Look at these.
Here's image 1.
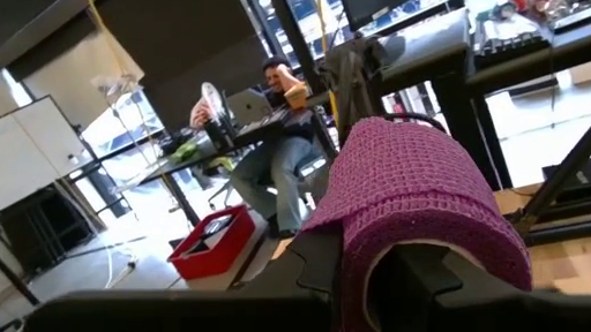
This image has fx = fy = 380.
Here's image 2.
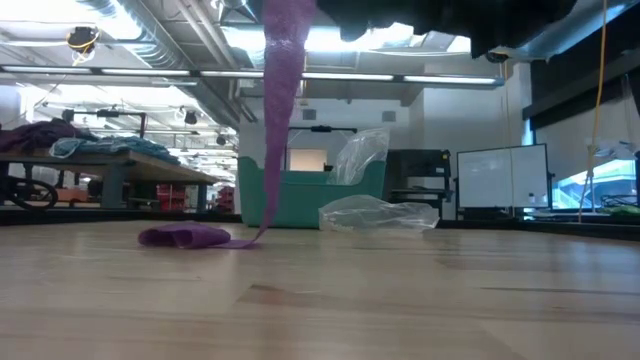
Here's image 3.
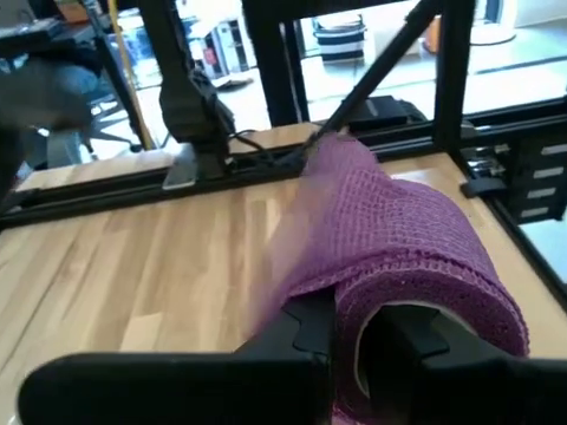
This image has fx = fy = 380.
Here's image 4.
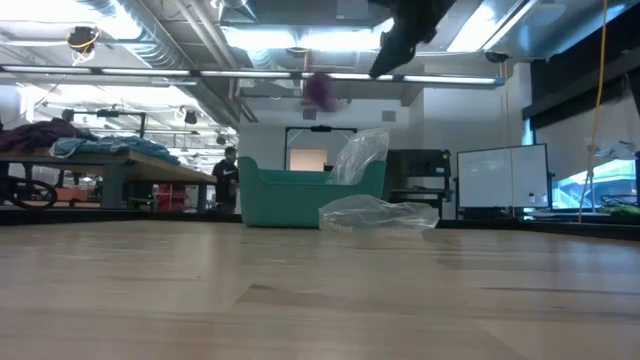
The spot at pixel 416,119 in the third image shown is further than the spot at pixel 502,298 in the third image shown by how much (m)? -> approx. 0.56 meters
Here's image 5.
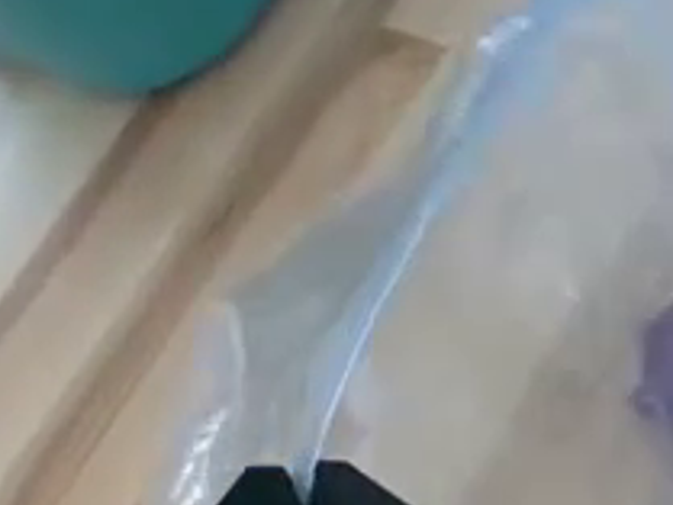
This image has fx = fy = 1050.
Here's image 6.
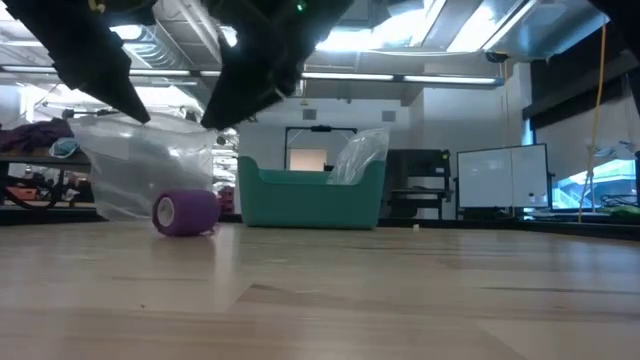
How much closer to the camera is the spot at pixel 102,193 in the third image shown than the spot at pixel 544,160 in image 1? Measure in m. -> 1.29 meters
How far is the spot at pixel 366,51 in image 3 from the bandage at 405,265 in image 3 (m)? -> approx. 3.17 meters
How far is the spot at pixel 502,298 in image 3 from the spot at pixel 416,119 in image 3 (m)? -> approx. 0.62 meters
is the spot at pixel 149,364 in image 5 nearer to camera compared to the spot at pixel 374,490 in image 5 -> no
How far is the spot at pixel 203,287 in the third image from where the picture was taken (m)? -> approx. 0.46 meters
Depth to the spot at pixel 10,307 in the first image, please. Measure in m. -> approx. 3.61 meters
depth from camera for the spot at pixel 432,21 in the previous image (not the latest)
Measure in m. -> approx. 0.31 meters
